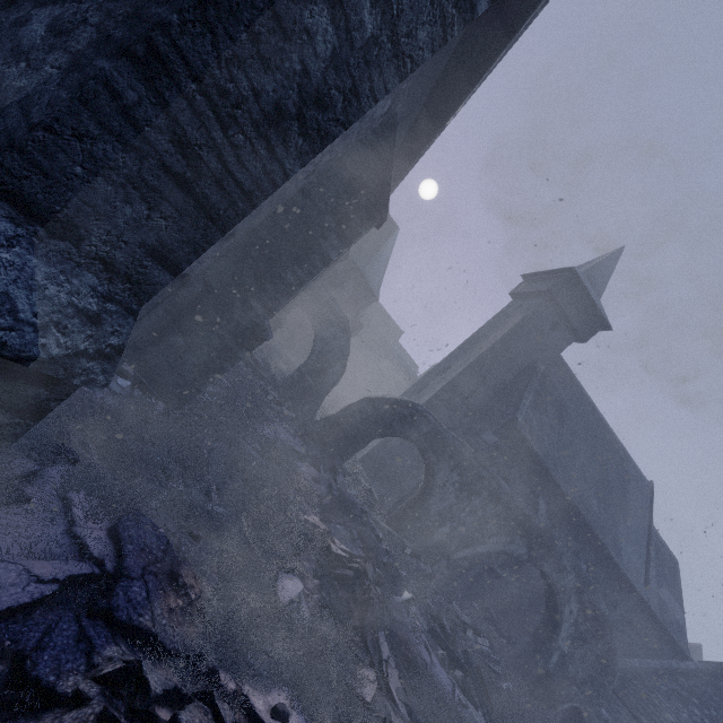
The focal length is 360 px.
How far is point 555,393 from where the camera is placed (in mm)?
20297

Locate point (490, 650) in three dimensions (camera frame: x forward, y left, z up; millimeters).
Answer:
(12703, -4545, -10143)

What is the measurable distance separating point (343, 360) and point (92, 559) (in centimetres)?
1071

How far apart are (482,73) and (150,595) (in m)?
7.23

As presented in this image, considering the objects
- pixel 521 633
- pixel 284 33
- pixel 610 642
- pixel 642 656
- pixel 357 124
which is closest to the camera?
pixel 284 33

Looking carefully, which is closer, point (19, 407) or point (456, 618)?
point (19, 407)

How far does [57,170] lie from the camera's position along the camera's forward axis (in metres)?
1.10

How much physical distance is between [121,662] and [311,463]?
8.11 meters

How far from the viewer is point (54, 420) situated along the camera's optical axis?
383 cm

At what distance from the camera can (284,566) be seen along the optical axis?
553 cm

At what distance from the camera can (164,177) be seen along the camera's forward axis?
1.28m

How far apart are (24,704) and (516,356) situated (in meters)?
20.6

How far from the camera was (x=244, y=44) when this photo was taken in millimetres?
1183

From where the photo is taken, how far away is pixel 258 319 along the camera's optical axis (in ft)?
20.1

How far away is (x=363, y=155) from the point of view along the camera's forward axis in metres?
5.98

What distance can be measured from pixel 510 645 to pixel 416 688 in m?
13.5

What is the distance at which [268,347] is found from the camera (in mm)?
17422

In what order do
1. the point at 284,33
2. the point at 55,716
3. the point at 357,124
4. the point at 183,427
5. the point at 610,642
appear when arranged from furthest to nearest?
the point at 610,642, the point at 183,427, the point at 357,124, the point at 55,716, the point at 284,33

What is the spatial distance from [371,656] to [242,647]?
8.77 ft

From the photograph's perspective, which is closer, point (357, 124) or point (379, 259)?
point (357, 124)

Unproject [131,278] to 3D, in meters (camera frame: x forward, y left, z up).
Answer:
(1.43, 0.91, 0.33)

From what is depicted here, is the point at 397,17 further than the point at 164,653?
No

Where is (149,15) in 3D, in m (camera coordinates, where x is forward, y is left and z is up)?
(1.10, 0.65, 1.06)
